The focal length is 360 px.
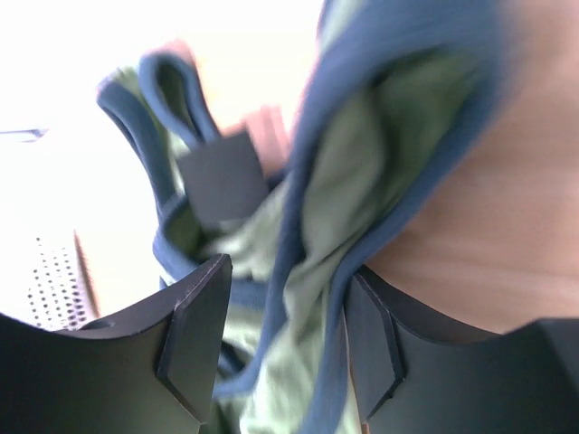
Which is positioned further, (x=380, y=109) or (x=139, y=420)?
(x=380, y=109)

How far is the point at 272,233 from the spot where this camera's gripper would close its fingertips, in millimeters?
23

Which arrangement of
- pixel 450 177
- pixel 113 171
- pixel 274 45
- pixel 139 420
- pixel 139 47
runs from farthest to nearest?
pixel 113 171
pixel 139 47
pixel 274 45
pixel 450 177
pixel 139 420

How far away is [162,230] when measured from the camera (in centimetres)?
19.6

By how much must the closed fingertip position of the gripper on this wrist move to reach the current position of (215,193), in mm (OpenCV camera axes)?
(-34, -30, 25)

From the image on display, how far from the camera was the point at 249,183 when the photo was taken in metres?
0.17

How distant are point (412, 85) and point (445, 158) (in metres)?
0.02

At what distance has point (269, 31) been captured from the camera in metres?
0.15

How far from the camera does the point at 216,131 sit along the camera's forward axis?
0.640ft

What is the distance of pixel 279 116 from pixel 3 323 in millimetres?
137

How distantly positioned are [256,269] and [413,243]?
0.09 m

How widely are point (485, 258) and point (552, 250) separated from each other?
0.02 m

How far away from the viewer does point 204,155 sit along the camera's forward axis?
0.17 meters

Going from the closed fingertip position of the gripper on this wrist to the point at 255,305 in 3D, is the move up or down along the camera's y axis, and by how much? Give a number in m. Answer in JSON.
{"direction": "down", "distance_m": 0.028}

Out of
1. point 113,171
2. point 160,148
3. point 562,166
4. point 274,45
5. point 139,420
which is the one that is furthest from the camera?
point 113,171

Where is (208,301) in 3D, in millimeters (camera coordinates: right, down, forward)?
(-25, 26, 109)

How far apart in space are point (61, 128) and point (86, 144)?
9.2 cm

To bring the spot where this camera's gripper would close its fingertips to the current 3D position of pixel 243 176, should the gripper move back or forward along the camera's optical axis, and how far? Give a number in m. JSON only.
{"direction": "forward", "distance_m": 0.021}

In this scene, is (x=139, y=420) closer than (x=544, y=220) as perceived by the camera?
Yes

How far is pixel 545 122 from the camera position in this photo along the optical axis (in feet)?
0.29

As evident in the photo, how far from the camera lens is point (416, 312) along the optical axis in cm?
8.5

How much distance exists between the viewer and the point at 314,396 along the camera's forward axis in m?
0.15

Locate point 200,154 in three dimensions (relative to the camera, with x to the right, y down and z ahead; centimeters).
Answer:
(-4.5, -3.1, 17.5)

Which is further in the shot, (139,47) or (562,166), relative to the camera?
(139,47)

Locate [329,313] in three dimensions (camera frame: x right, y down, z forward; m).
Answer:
(0.016, 0.039, 0.143)

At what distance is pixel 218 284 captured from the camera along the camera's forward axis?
0.12 meters

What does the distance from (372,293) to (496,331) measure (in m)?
0.05
